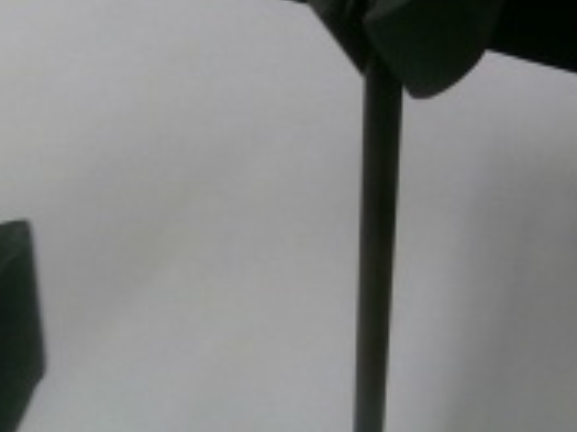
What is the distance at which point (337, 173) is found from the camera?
35.1 cm

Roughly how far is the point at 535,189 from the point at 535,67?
5.95 inches

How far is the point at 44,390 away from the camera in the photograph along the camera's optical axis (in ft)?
0.744

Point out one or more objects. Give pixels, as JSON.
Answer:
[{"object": "thin black stick", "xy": [377, 308]}]

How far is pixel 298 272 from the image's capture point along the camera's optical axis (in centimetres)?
28.9

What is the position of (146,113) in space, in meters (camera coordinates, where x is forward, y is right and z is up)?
(0.376, -0.075, 0.054)

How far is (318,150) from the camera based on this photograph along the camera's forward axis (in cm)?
36.5

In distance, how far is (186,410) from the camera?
0.228 meters

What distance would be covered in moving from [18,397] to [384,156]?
6.3cm

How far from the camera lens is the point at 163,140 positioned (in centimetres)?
35.6

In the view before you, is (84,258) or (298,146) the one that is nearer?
(84,258)

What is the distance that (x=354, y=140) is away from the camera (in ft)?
1.240

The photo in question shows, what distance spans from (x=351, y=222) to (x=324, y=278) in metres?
0.041

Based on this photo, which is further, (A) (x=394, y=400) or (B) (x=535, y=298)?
(B) (x=535, y=298)

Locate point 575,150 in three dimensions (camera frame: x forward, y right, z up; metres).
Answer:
(0.394, 0.157, 0.036)

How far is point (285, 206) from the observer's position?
1.062ft

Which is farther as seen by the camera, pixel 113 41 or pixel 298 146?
pixel 113 41
